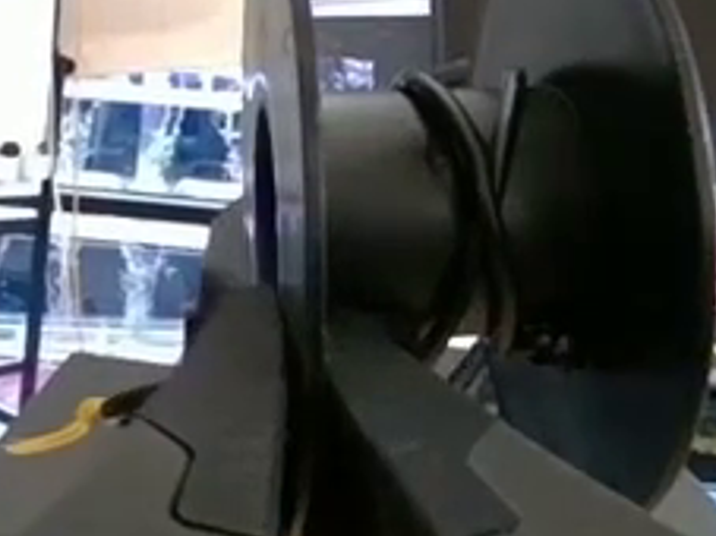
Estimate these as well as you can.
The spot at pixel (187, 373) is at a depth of 0.083 meters.
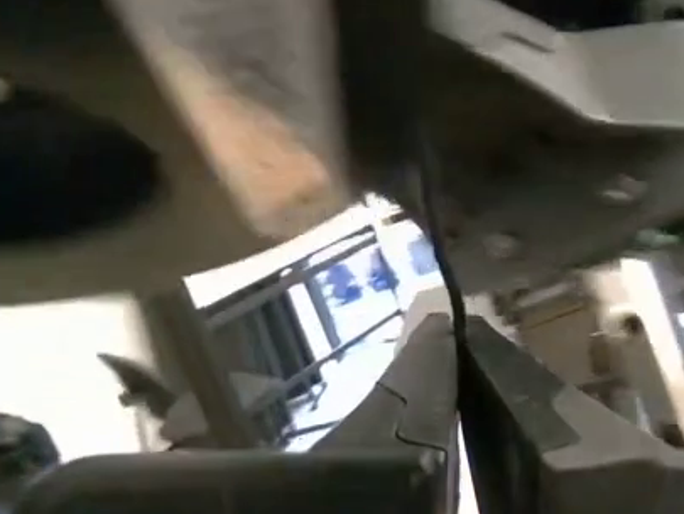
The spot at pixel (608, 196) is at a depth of 0.088 meters.
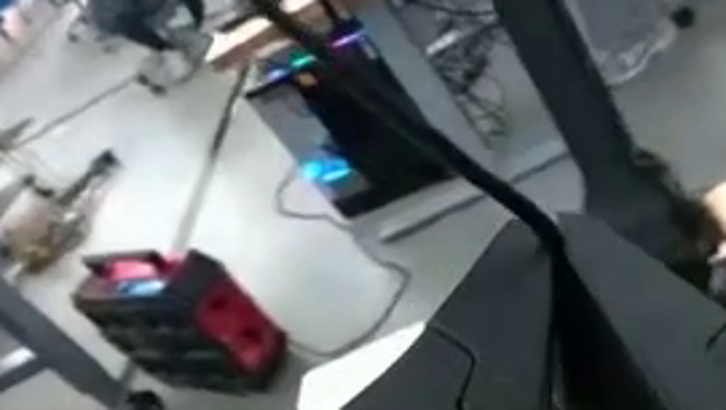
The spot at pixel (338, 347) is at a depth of 2.278 meters.
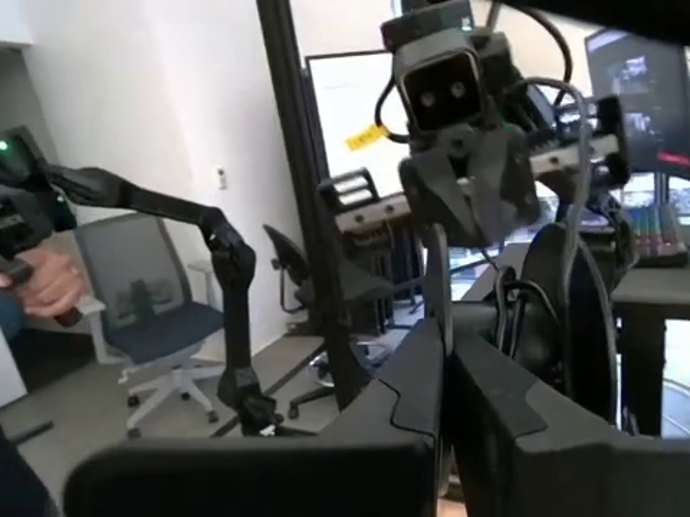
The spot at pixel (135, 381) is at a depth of 2.692 meters.
